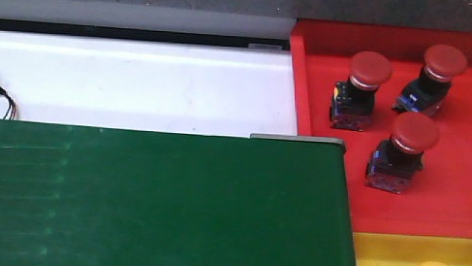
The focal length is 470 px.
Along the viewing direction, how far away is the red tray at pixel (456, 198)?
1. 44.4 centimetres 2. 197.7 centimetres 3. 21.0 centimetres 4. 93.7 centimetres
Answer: 1
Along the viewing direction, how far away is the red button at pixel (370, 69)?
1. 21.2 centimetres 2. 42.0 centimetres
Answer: 2
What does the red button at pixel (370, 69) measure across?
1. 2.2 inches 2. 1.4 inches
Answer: 2
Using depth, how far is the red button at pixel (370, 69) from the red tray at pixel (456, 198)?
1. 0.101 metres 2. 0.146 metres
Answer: 2
